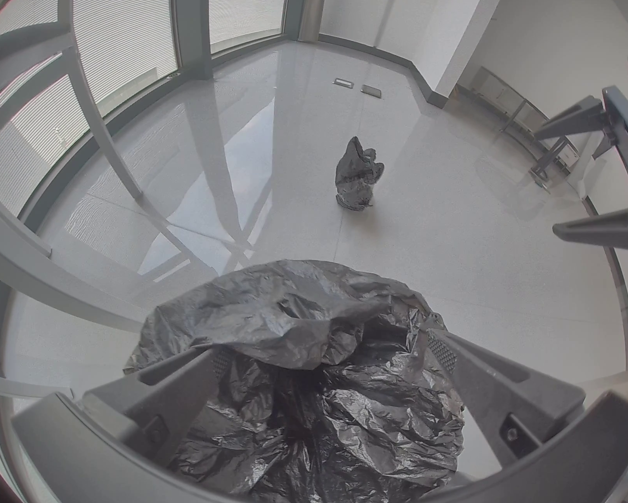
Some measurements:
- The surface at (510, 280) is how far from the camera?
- 47.6 centimetres.
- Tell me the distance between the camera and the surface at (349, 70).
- Maybe 104.7 centimetres.
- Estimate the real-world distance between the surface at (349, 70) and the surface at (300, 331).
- roughly 160.7 centimetres
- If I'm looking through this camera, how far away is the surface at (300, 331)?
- Roughly 9.6 centimetres.
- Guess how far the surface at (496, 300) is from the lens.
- Estimated at 43.7 centimetres.
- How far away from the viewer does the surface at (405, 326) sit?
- About 13.2 centimetres from the camera.
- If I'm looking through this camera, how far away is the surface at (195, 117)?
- The camera is 57.7 centimetres from the surface at (195, 117).
